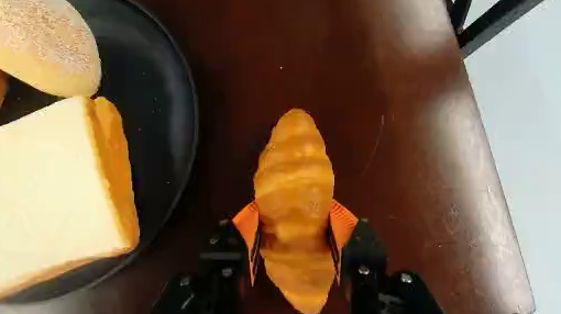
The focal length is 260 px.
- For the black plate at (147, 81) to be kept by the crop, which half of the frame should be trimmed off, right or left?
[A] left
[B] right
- B
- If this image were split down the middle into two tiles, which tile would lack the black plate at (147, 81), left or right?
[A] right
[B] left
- A
